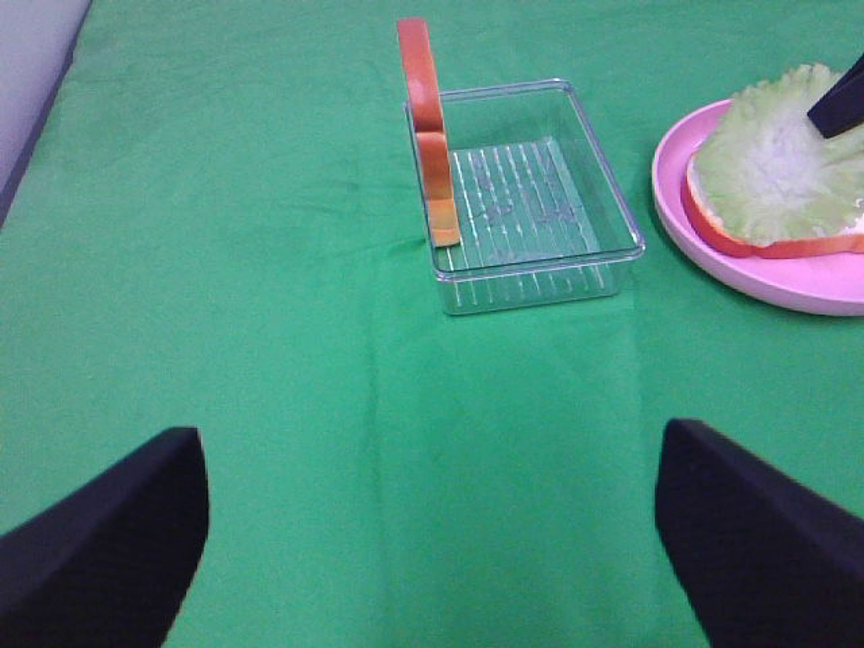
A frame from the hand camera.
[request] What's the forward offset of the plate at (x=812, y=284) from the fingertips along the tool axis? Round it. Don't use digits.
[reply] thirty-one centimetres
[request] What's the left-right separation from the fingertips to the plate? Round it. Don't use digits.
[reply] twenty-six centimetres to the right
